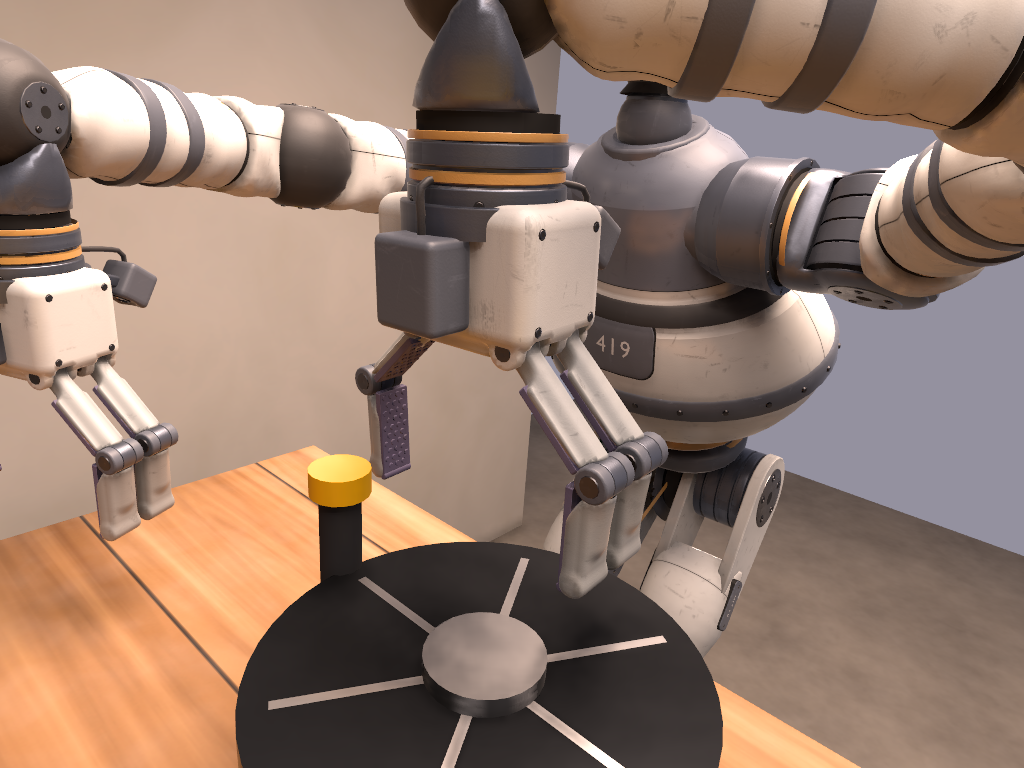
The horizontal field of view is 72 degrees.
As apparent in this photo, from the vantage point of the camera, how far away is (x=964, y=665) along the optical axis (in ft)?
5.24

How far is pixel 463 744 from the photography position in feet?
0.78

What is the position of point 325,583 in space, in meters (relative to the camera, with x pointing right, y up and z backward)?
(-0.084, -0.090, -0.316)

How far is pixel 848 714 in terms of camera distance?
1434mm

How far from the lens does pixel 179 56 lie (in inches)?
40.77

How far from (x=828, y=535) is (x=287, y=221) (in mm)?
1766

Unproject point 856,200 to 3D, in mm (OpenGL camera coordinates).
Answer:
(270, 144, -550)

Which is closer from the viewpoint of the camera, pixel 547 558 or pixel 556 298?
pixel 556 298

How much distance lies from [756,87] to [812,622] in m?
1.73

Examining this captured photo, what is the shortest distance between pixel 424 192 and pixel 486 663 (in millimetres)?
176

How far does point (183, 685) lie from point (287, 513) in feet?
0.59

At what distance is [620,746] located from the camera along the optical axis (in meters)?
0.24

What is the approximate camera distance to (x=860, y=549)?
2.04 metres

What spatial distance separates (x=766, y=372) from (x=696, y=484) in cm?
23.1

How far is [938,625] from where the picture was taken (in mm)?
1731

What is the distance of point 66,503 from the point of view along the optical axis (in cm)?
109.2

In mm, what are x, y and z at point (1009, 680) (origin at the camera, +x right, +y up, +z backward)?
(1108, -660, -1562)

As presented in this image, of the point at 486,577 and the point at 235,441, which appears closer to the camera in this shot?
the point at 486,577

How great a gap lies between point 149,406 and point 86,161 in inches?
33.04

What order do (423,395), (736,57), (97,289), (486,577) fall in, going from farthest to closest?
(423,395) → (97,289) → (486,577) → (736,57)

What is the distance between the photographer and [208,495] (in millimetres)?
564

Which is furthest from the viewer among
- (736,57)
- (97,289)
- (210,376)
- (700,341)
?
(210,376)

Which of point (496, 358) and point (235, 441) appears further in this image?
point (235, 441)
